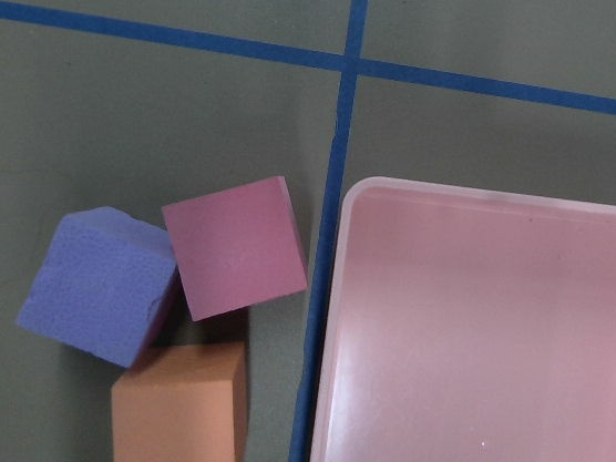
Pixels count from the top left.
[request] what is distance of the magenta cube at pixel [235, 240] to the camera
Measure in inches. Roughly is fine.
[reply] About 10 inches.
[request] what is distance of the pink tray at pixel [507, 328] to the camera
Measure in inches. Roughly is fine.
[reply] About 13 inches.
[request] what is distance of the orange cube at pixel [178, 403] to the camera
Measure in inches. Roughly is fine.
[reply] About 10 inches.
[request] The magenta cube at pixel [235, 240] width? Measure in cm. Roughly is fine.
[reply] I'd put it at 6 centimeters.
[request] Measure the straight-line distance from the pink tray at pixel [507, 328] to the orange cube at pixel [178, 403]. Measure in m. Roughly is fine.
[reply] 0.20 meters or so.
